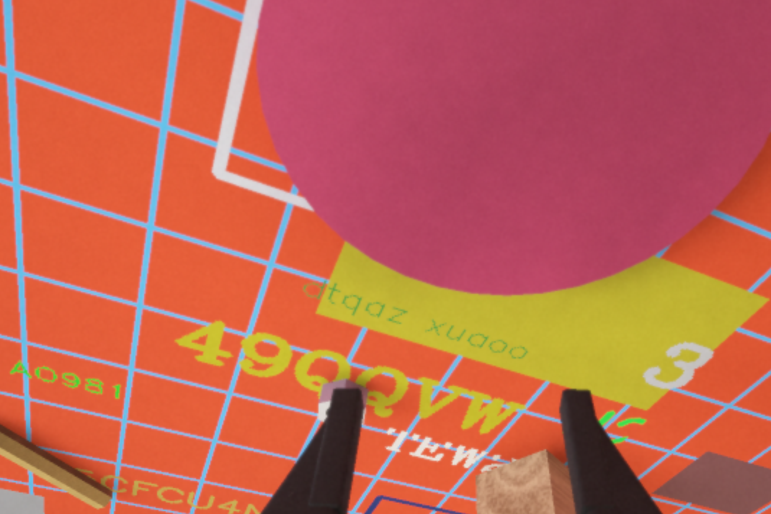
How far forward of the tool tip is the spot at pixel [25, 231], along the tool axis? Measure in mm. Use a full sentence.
The forward distance from the fingertips along the approach axis to the spot at pixel [25, 231] is 22 mm.
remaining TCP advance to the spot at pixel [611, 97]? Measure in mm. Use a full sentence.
Along where the gripper points, the separation between its tips and the spot at pixel [611, 97] is 18 mm.
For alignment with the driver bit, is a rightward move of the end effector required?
no
